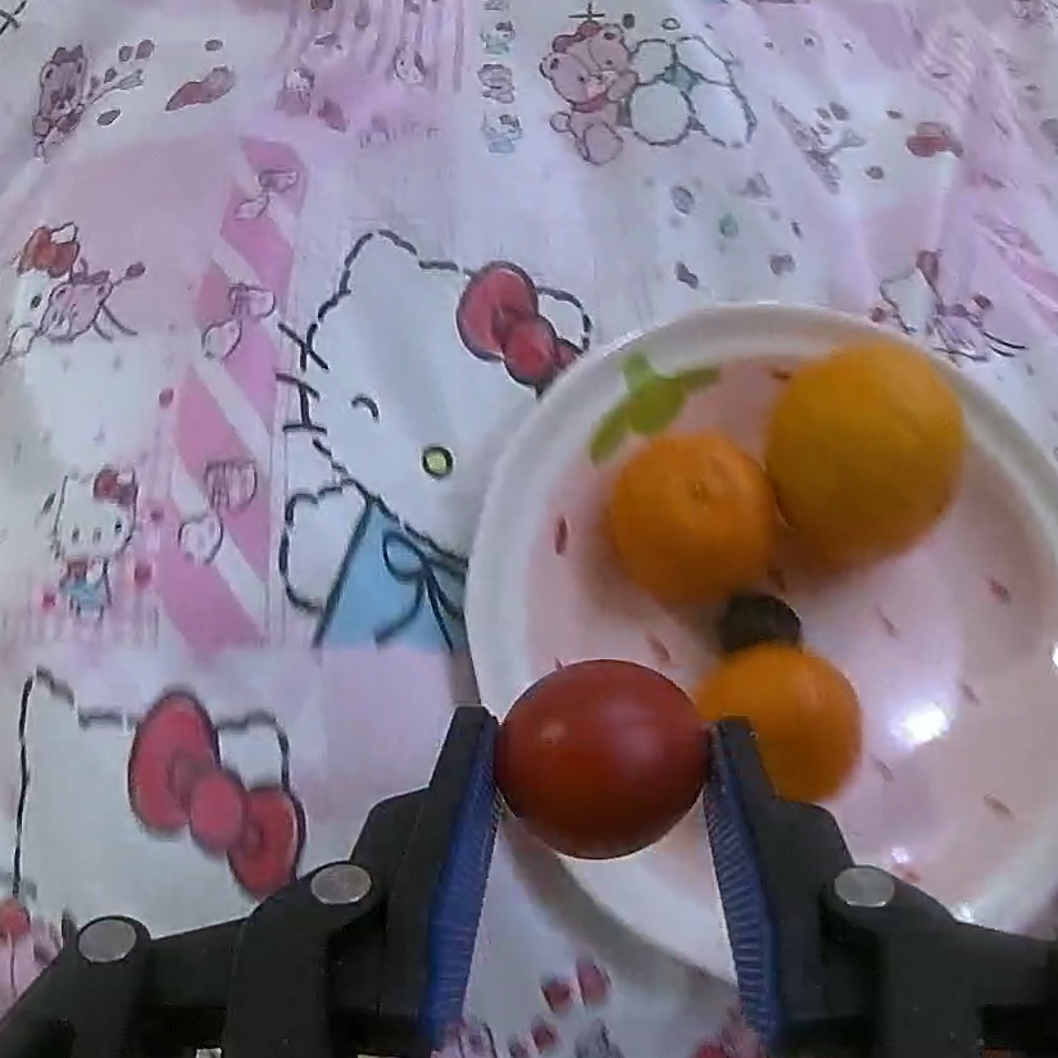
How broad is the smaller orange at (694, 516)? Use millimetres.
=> 46 mm.
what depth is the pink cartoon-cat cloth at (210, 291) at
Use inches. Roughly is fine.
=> 8 in.
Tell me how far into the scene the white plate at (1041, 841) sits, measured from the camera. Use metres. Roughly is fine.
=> 0.19 m.
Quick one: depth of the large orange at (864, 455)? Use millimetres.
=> 192 mm.
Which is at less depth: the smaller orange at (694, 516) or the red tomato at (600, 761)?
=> The red tomato.
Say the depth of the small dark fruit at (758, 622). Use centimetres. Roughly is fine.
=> 20 cm.
